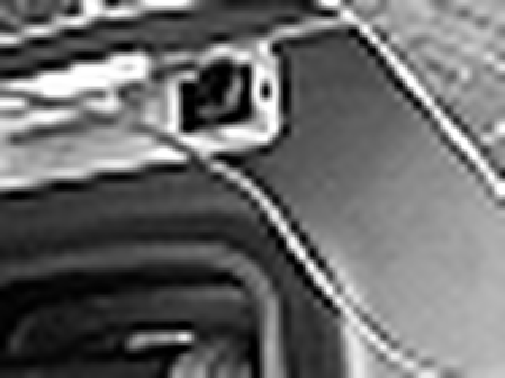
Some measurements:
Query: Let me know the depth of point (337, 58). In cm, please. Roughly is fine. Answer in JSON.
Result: {"value_cm": 40}
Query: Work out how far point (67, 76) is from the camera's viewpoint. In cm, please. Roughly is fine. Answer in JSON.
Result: {"value_cm": 41}
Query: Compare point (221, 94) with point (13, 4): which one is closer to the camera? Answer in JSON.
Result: {"value": "point (221, 94)"}
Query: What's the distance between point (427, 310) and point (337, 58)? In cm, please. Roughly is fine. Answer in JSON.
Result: {"value_cm": 13}
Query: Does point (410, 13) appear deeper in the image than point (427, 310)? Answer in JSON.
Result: {"value": true}
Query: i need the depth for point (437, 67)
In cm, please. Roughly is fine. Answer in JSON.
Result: {"value_cm": 72}
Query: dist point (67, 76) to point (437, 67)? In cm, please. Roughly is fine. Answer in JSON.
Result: {"value_cm": 41}
